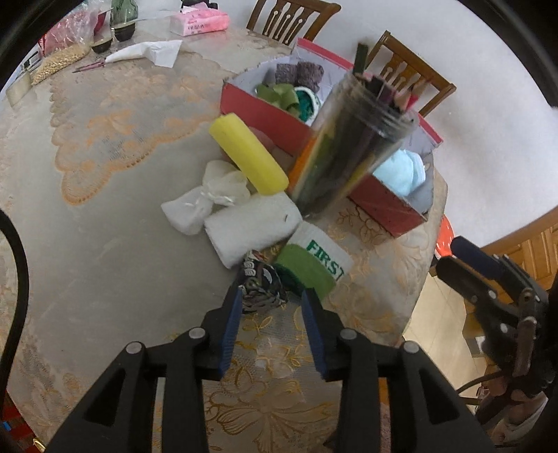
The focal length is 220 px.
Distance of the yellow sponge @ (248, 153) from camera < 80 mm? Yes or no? no
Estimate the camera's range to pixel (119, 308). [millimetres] 134
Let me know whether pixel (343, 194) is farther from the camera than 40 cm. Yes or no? no
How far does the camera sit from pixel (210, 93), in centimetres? 24.2
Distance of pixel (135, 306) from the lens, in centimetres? 13.9
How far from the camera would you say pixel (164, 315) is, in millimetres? 144
